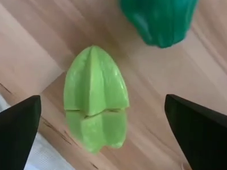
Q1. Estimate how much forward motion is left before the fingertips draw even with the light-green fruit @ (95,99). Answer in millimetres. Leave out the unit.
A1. 17

